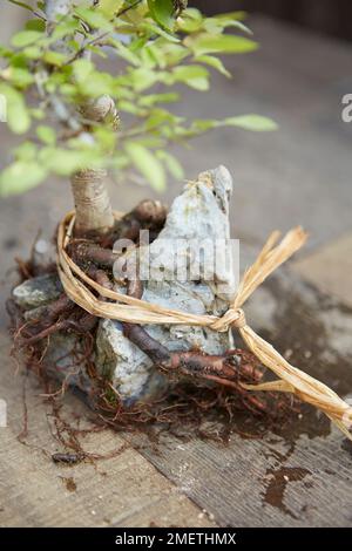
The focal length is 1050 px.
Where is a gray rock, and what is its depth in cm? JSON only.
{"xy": [176, 288], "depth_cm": 60.4}
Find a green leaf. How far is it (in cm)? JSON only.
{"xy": [220, 43], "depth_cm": 51.8}
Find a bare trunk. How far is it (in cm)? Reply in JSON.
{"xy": [92, 202], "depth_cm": 62.8}
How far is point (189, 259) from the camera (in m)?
0.596
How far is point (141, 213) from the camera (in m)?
0.640
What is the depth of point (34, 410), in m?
0.622
